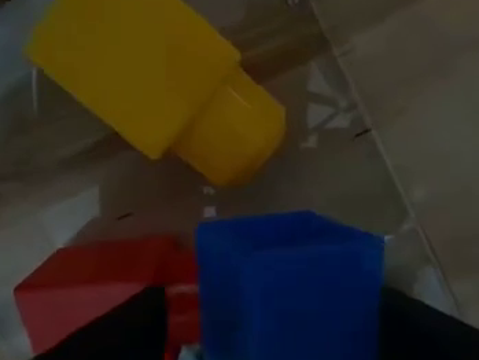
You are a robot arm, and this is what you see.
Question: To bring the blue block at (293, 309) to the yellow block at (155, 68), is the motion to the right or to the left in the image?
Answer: left

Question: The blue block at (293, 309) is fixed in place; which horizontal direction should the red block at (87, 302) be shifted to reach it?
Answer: right

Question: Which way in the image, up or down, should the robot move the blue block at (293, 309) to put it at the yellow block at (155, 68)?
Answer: up

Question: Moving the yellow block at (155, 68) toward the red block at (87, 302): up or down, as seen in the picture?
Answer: down

